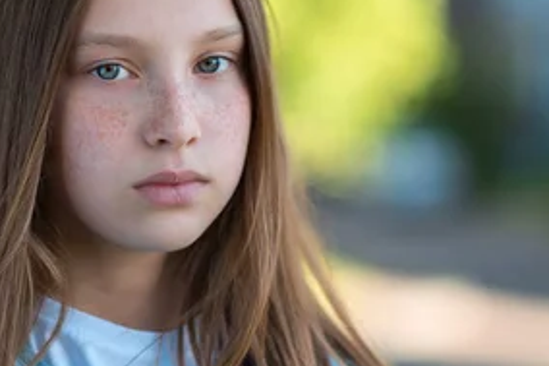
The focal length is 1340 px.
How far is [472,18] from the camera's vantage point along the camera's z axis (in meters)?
26.5

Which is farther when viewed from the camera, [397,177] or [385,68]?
[397,177]

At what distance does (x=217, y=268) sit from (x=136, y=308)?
0.39 ft

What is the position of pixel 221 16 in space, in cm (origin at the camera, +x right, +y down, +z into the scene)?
(-6, -19, 151)

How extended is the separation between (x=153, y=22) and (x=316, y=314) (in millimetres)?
477

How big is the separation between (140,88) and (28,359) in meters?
0.33

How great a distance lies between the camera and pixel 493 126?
23.7 meters

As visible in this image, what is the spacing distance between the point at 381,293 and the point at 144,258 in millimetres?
9353

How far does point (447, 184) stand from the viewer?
23220 mm

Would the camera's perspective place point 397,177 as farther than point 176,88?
Yes

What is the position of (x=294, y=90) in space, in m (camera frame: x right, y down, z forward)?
(0.16, -0.73, 10.55)

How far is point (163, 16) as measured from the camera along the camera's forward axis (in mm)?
1470

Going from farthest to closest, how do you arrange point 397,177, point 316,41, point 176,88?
point 397,177
point 316,41
point 176,88

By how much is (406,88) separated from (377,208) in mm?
8858

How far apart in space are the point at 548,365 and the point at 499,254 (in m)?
6.86

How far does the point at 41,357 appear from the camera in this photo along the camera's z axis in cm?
149

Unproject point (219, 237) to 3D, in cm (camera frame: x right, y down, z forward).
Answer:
(-7, 7, 170)

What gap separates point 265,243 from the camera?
166 cm

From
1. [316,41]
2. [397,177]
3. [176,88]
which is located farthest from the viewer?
[397,177]

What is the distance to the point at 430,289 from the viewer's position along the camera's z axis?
11361 millimetres

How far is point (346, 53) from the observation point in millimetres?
10672

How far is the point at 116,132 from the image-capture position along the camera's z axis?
1.47 meters
